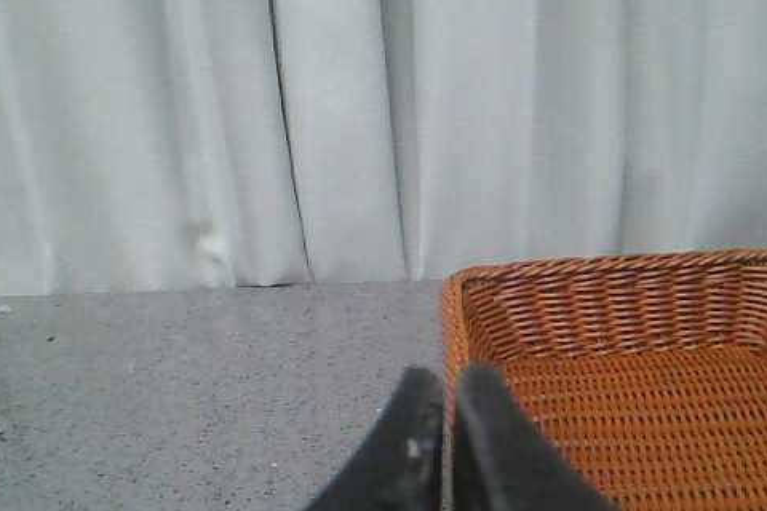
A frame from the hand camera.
(1) Which way, and how far, should the hand shift sideways to be centered on the brown basket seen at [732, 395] in inches? Answer in JSON. Count right as positive.
Solution: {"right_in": 6.9}
(2) After a 16 in push forward along its pointing axis, is the end effector still shy of the brown basket? Answer in JSON.
Solution: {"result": false}
